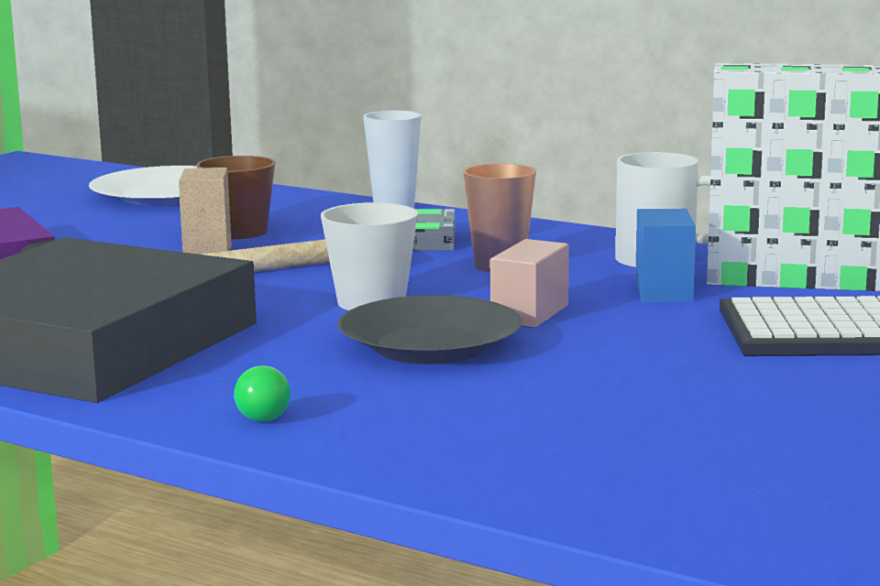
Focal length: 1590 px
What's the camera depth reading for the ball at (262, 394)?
3.9 ft

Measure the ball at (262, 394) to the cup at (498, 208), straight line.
1.5 ft

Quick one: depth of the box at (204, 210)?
5.4 ft

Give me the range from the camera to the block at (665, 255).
4.9 ft

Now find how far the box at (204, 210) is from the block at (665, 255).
1.6 ft

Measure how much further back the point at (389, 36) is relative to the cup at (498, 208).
7.8 ft

